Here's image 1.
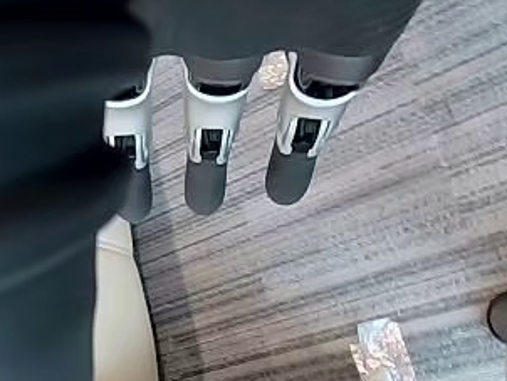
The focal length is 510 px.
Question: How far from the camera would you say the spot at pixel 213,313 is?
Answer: From the viewpoint of this photo, the spot at pixel 213,313 is 66.1 cm away.

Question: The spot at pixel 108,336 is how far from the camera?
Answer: The spot at pixel 108,336 is at a depth of 54.0 cm.

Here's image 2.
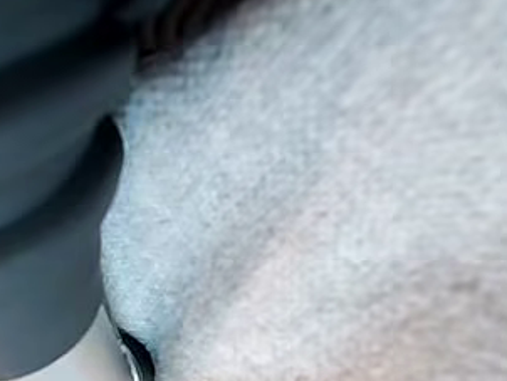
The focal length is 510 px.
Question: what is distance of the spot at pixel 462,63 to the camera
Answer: From where the picture was taken, the spot at pixel 462,63 is about 8.3 cm away.

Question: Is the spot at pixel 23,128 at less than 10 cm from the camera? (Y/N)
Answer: Y.

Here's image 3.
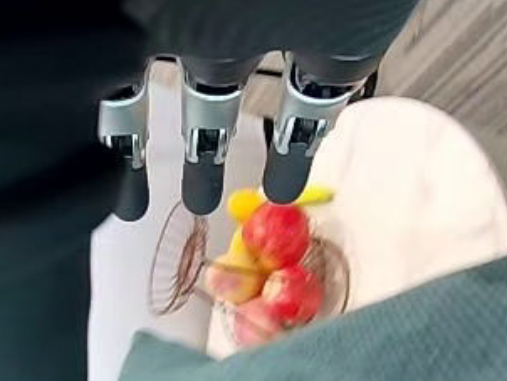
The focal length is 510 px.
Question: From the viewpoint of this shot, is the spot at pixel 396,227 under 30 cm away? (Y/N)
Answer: N.

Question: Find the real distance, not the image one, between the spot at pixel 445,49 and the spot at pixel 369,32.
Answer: Measured point to point, the spot at pixel 445,49 and the spot at pixel 369,32 are 92.2 cm apart.

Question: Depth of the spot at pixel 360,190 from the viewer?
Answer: The depth of the spot at pixel 360,190 is 61.0 cm.

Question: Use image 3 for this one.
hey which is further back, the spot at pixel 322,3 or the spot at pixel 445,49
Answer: Looking at the spot at pixel 322,3 and the spot at pixel 445,49, the one further back is the spot at pixel 445,49.

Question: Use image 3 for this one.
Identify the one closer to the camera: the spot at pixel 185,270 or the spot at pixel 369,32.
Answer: Checking the spot at pixel 185,270 against the spot at pixel 369,32, the one with less depth is the spot at pixel 369,32.

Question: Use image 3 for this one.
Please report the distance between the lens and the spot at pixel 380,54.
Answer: Measured from the camera, the spot at pixel 380,54 is 11.0 cm away.

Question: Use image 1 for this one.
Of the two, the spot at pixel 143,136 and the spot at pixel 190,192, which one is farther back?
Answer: Of the spot at pixel 143,136 and the spot at pixel 190,192, the more remote from the camera is the spot at pixel 190,192.

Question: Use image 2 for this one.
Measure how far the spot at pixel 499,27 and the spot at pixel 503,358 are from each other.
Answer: The actual distance between the spot at pixel 499,27 and the spot at pixel 503,358 is close to 4.3 cm.

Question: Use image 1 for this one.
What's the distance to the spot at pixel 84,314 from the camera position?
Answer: The distance from the camera to the spot at pixel 84,314 is 6.3 cm.

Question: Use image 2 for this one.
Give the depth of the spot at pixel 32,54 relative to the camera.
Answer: Seen from the camera, the spot at pixel 32,54 lies at a depth of 7.2 cm.

